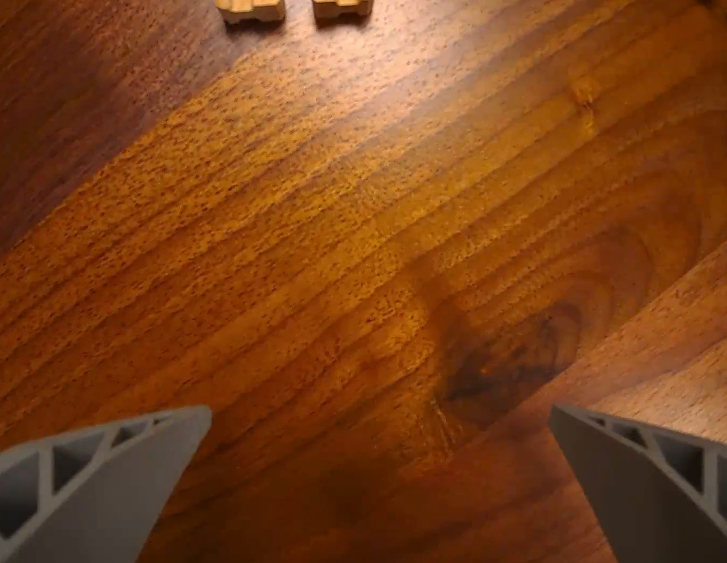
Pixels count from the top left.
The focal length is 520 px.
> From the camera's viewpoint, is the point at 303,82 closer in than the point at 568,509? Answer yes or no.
yes
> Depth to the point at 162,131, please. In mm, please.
136 mm
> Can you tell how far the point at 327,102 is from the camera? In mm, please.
138 mm
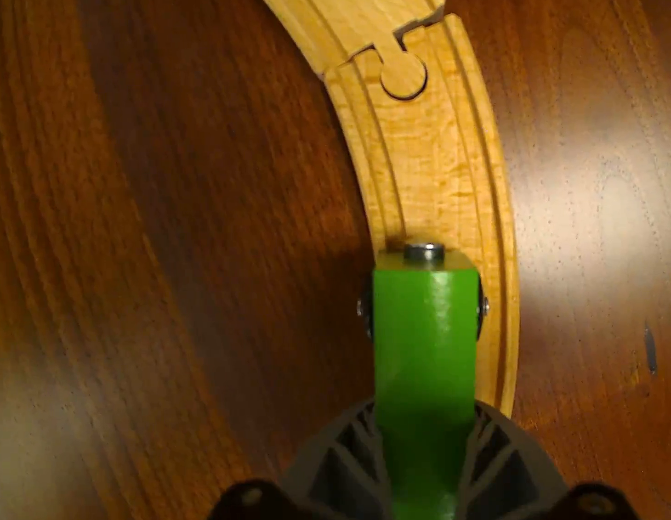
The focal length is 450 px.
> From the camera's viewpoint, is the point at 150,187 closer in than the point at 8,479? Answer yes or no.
yes
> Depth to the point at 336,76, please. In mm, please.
121 mm
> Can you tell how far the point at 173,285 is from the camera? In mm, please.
149 mm
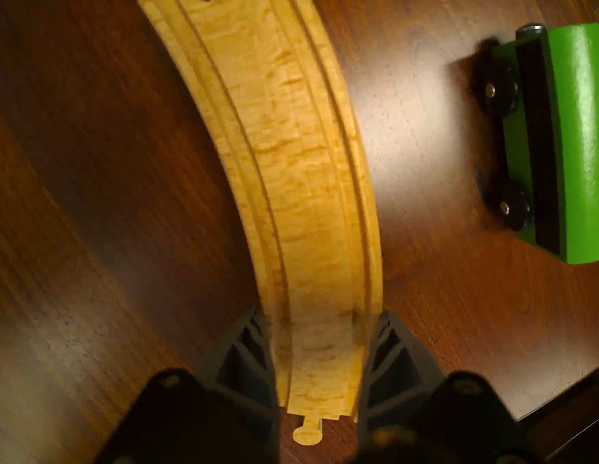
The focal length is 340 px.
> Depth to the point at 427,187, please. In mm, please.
121 mm
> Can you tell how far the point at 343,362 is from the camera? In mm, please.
120 mm
